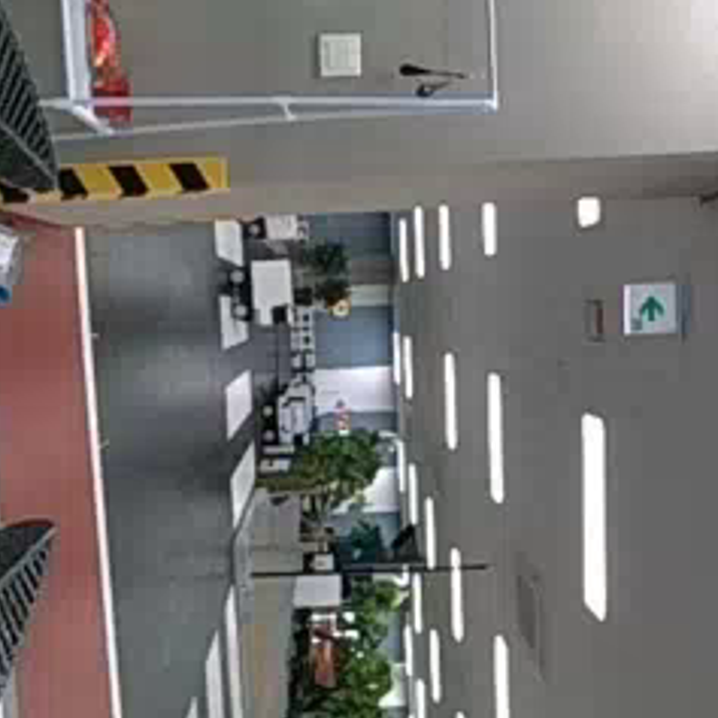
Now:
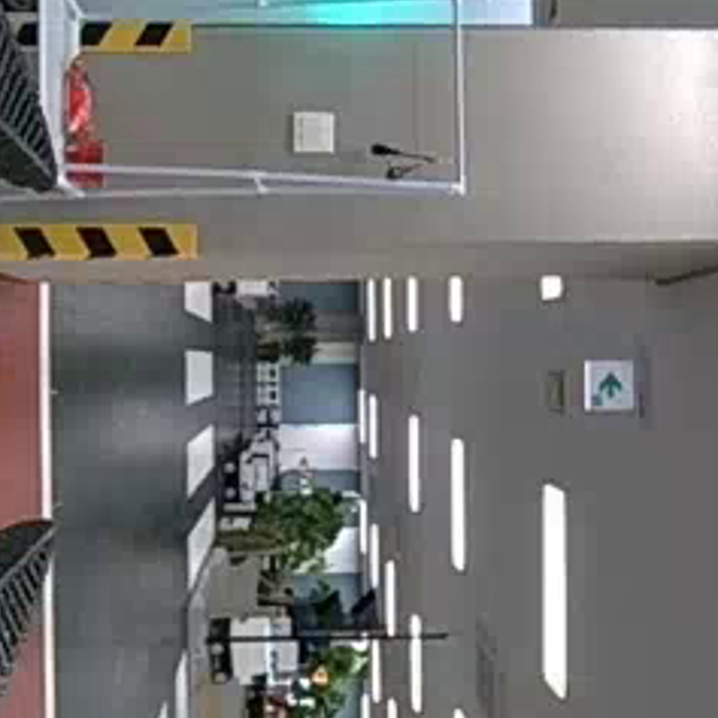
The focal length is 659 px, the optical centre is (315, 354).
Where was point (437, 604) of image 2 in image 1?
[476, 537]
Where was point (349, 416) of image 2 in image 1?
[384, 358]
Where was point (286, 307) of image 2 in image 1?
[316, 251]
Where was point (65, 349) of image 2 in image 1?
[102, 294]
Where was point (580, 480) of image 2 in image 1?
[619, 407]
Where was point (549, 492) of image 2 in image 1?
[588, 421]
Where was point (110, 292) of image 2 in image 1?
[143, 235]
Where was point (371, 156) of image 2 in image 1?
[399, 76]
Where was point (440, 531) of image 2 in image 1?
[478, 466]
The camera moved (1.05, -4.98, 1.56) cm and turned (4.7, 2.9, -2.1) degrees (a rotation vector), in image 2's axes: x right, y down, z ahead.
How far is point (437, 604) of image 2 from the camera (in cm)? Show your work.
Same point in image 1: (476, 537)
Lens distortion: small
Without the rotation = (476, 537) rotated by (-4.7, -2.9, 2.1) degrees = (437, 600)
Shift in y = 600 - 604 = -4 px, too small to triangulate
Depth ≈ 726.4 cm
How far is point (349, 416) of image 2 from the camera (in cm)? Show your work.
Same point in image 1: (384, 358)
Lens distortion: small
Without the rotation = (384, 358) rotated by (-4.7, -2.9, 2.1) degrees = (349, 414)
Shift in y = 414 - 416 = -2 px, too small to triangulate
Depth ≈ 1114.5 cm
